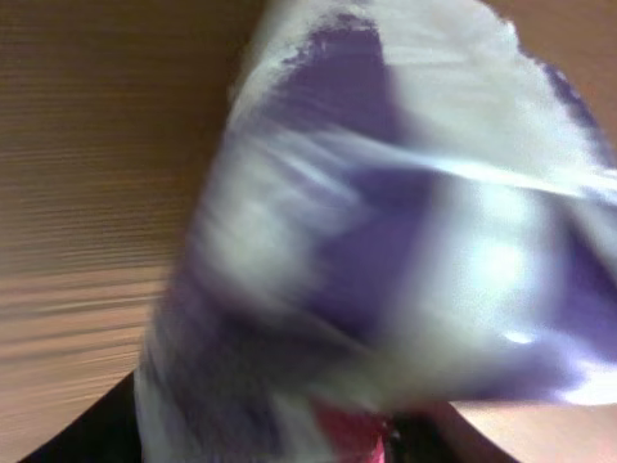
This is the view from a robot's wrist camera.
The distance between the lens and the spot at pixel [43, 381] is 164 millimetres.
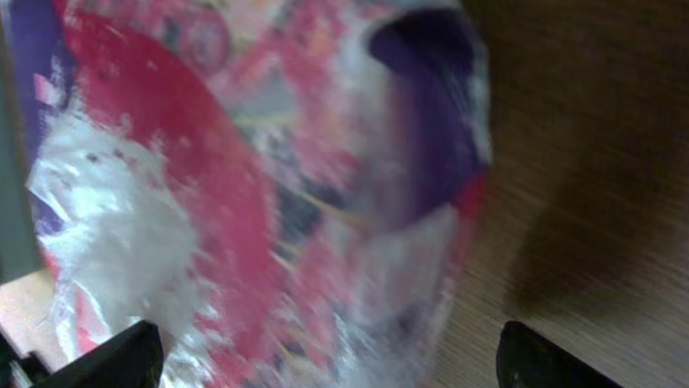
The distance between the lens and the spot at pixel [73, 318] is 90 millimetres.
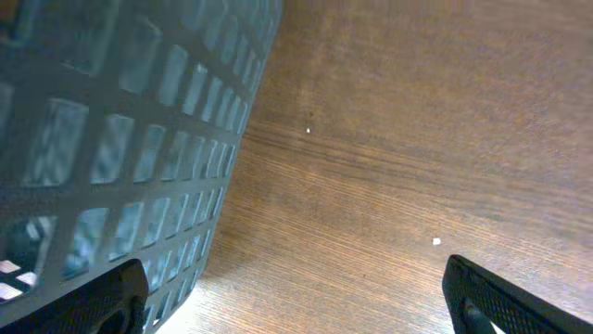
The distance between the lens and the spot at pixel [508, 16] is 267 millimetres.
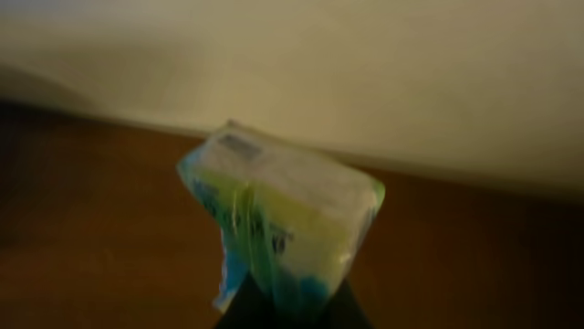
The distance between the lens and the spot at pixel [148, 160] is 275 millimetres.
